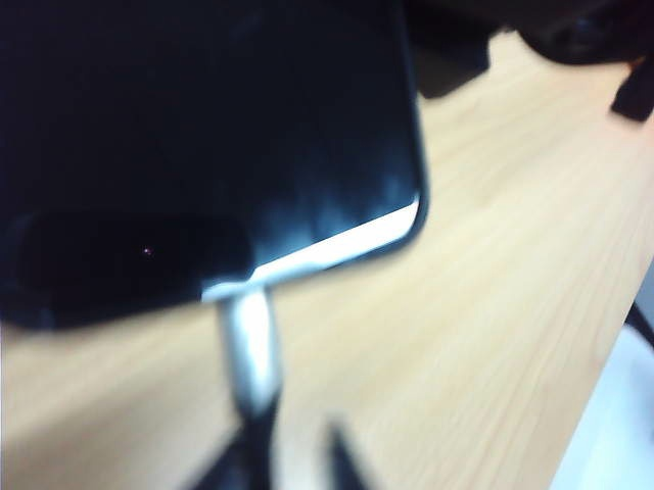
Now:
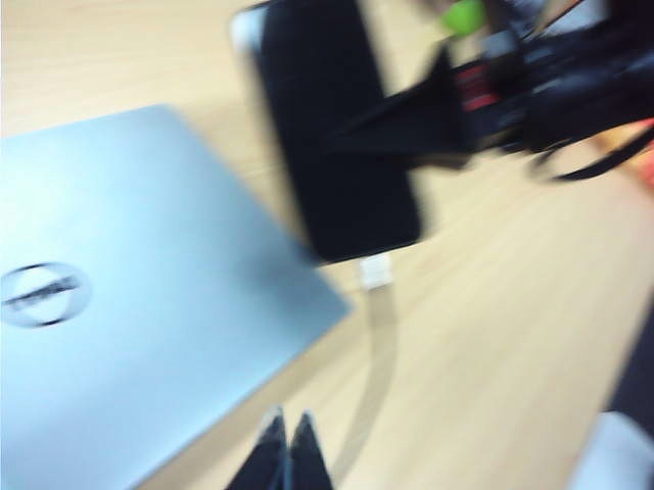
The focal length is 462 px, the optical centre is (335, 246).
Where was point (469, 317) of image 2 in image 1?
[506, 191]
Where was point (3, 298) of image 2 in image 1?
out of view
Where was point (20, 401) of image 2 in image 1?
out of view
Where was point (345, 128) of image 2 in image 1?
out of view
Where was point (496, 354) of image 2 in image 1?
[532, 237]
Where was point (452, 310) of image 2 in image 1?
[489, 178]
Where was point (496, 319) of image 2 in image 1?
[533, 201]
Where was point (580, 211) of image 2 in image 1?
[609, 126]
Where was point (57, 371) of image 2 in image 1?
out of view
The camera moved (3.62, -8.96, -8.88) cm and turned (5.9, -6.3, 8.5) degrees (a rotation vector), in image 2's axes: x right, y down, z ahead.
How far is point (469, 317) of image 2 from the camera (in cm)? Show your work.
Match in image 1: (506, 191)
Lens distortion: small
With the camera's turn undone = (506, 191) rotated by (-5.9, 6.3, -8.5) degrees = (557, 208)
Shift in y = 208 − 317 = -109 px
Pixels from centre = 208 − 246 = -38 px
Depth = (focal length × move down − pixels from centre × move ahead) ÷ shift = (462 × (-8.96) − (-38) × (-8.88)) ÷ (-109) = (-4139.52 − 337.44) ÷ (-109) = -4476.96 ÷ (-109) = 41.1 cm
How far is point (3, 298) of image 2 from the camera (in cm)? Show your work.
Match in image 1: out of view, so can't triangulate
Depth ≈ 25.0 cm
